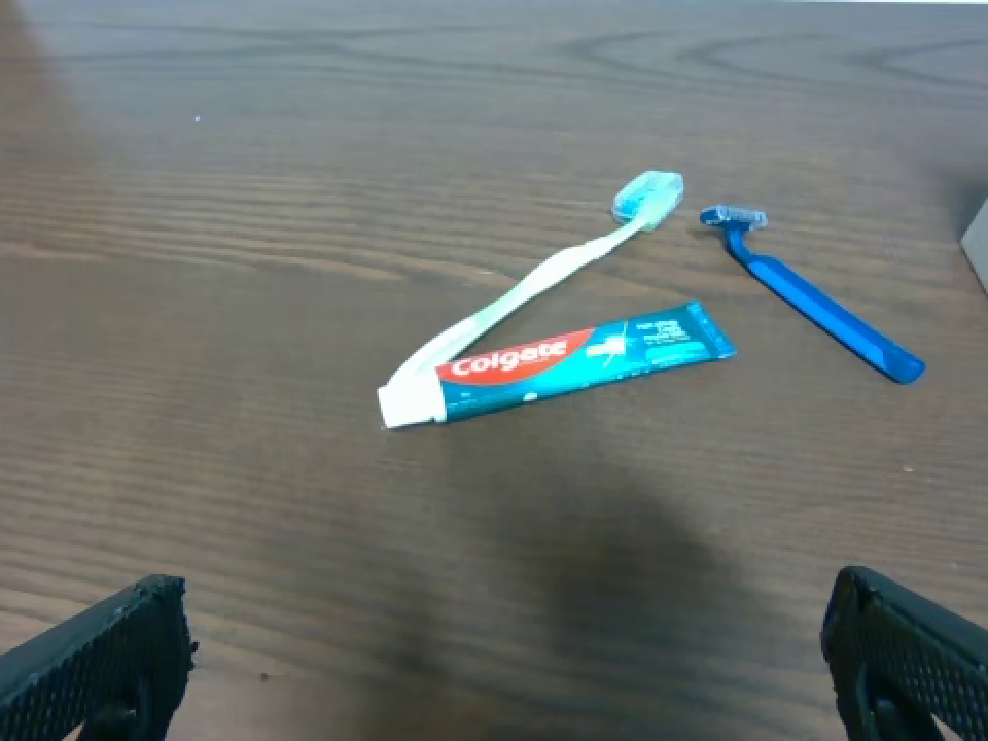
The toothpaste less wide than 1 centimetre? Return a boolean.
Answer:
false
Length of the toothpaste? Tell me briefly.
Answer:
14.4 centimetres or so.
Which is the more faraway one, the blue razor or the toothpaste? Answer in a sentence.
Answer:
My answer is the blue razor.
